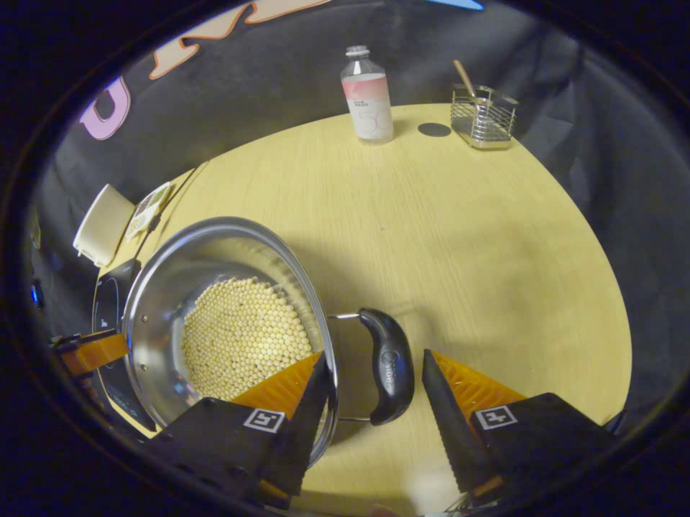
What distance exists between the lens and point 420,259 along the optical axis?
207 mm

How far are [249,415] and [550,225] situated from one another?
0.319 metres

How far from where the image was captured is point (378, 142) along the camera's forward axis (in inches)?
12.30

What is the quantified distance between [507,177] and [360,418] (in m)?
0.351

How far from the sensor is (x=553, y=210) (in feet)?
0.622

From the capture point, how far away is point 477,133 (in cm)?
23.8

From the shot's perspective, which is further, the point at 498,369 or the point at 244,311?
the point at 244,311

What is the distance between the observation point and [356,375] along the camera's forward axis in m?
0.169

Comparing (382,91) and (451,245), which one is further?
(382,91)

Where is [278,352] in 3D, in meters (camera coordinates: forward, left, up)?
(0.190, 0.064, -0.097)

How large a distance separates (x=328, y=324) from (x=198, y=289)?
0.202m

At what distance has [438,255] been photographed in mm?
204

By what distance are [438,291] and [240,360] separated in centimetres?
20.8

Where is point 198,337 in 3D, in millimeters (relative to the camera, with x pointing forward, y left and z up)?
(221, 181, -103)

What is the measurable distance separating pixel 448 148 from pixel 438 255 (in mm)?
210

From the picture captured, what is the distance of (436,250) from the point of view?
0.207 m

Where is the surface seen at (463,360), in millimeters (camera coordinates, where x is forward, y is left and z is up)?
(151, -94, -95)

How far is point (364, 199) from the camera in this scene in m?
0.261

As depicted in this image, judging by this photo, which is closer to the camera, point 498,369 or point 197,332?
point 498,369

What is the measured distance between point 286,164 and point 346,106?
21.8 cm

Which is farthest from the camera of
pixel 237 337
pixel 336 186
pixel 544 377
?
pixel 336 186

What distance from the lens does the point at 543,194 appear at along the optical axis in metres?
0.203

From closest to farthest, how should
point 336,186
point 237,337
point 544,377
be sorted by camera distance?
point 544,377 < point 237,337 < point 336,186
